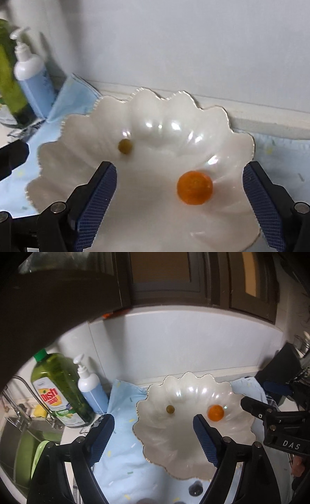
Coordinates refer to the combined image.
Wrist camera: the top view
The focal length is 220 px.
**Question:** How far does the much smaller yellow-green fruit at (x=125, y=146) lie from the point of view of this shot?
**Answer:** roughly 32.6 cm

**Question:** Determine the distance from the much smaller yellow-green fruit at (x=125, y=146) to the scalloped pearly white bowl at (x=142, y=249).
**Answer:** roughly 15.4 cm

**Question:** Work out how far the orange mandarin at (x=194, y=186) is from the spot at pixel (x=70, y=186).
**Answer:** roughly 17.2 cm

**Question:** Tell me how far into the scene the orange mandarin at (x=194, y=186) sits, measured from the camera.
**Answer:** roughly 25.1 cm

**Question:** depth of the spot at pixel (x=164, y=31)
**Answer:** roughly 27.0 cm

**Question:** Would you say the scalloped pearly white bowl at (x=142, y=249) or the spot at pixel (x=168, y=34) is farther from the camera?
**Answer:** the spot at pixel (x=168, y=34)

